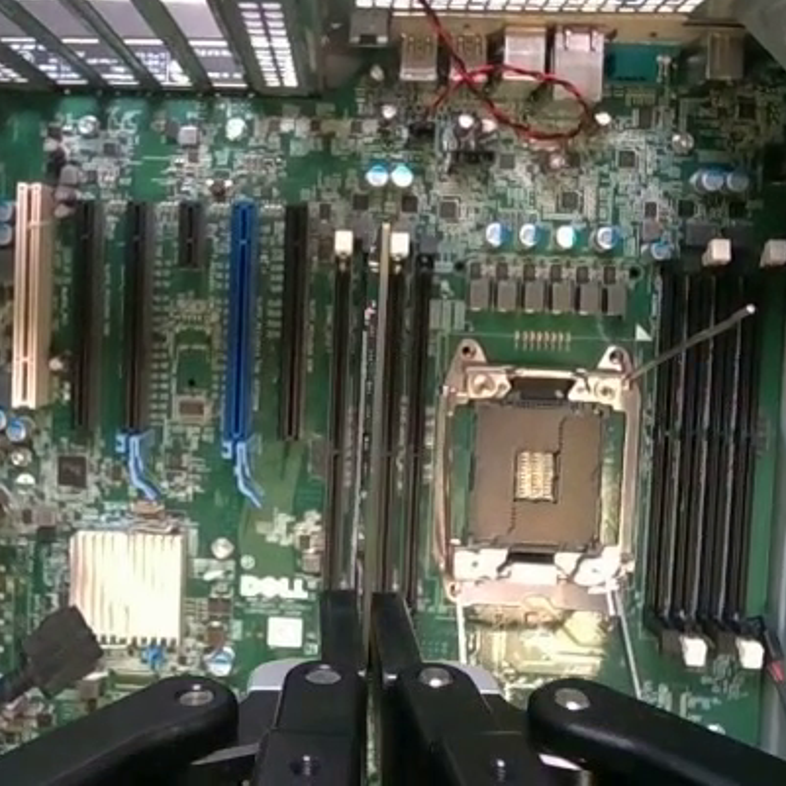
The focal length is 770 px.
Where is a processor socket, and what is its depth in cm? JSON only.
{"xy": [538, 471], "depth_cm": 29.9}
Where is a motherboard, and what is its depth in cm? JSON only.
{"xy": [183, 179], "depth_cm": 30.4}
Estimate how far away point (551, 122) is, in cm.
29.6
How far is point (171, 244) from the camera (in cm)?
30.5
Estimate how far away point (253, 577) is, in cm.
30.7
